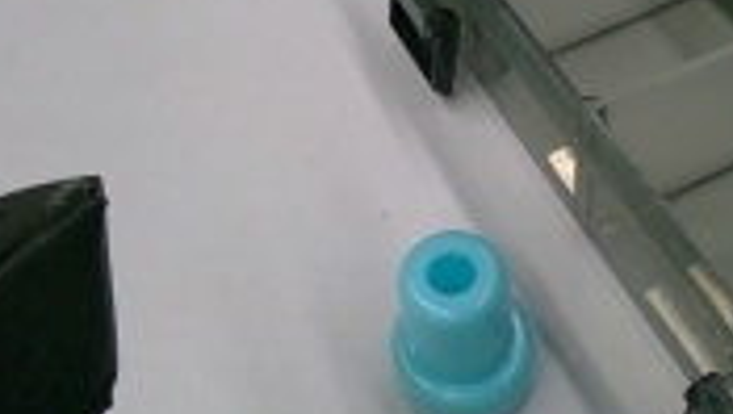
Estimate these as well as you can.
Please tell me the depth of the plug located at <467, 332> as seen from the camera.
146 mm
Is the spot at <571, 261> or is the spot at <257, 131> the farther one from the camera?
the spot at <257, 131>
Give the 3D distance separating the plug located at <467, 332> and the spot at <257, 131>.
92 mm
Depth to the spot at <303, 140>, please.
215 mm
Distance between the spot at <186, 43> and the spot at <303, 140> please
48 mm
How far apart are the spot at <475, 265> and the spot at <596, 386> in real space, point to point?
43 mm
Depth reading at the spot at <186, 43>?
239 mm
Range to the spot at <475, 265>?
147 mm
